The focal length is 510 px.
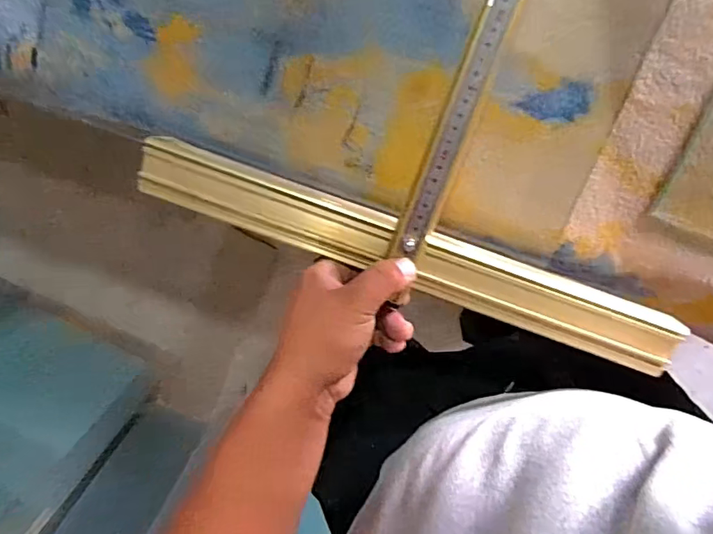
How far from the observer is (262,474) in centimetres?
34.8

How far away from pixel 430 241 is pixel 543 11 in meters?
0.20

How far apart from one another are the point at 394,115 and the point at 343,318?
0.608 feet

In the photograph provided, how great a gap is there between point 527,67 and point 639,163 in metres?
0.12

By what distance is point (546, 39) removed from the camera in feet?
1.34

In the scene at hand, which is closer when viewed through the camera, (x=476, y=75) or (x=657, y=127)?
(x=476, y=75)

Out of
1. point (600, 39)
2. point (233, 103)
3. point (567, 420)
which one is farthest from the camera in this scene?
point (233, 103)

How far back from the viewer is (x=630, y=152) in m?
0.43

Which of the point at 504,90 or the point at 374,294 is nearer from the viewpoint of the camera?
the point at 374,294

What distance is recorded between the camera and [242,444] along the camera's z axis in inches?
13.72

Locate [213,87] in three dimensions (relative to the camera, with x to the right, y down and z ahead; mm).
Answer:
(-128, -161, 449)

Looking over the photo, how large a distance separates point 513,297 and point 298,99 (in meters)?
0.25

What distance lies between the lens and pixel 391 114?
1.441 ft

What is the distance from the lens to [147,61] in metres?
0.45

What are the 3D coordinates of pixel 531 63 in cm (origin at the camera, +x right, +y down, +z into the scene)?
(14.1, -16.5, 41.6)

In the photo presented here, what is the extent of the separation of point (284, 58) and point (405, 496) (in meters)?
0.36

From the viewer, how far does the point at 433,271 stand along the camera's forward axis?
1.399 ft

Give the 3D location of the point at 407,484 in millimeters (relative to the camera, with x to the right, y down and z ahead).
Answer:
(37, 160, 378)

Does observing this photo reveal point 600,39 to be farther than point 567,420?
Yes

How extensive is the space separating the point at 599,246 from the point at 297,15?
328mm

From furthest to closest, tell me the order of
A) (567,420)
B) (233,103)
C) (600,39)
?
(233,103), (600,39), (567,420)

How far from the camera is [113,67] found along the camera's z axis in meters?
0.45

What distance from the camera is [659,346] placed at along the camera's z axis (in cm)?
42.4
